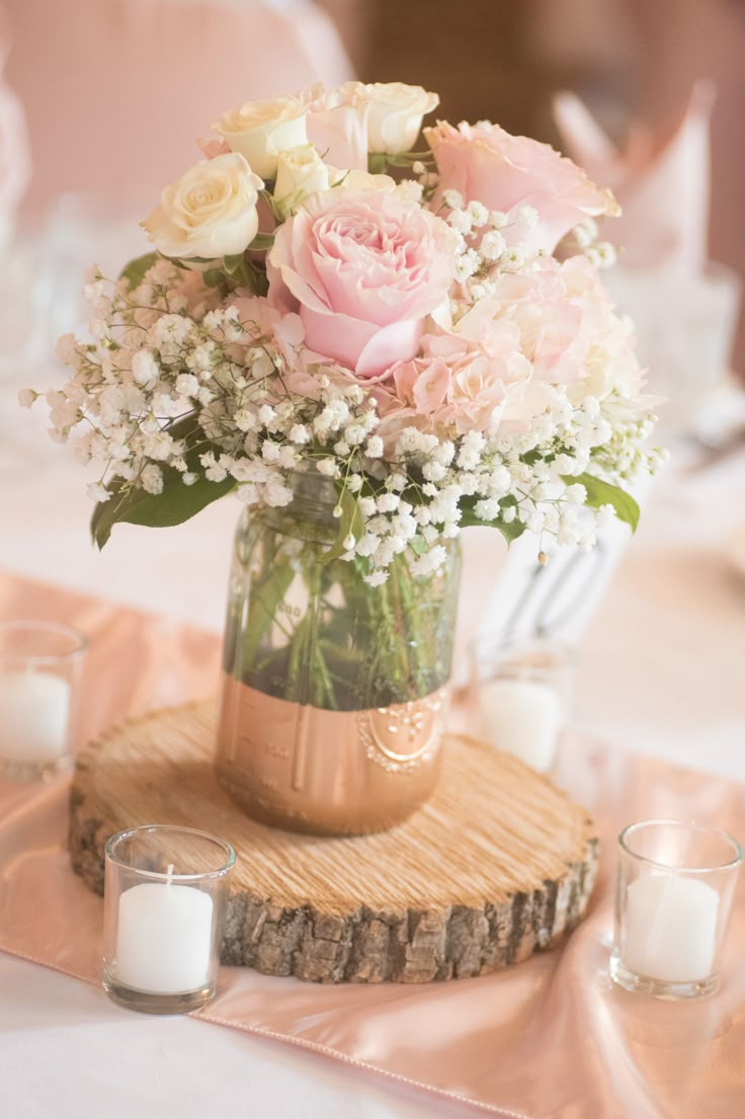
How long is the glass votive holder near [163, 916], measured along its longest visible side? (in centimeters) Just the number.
6.9
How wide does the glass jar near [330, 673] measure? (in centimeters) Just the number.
9.2
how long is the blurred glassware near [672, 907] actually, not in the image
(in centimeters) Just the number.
6.9
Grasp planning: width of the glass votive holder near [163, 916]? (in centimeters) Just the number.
4.3
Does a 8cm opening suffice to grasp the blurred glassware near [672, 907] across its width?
yes
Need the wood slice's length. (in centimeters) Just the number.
20.9
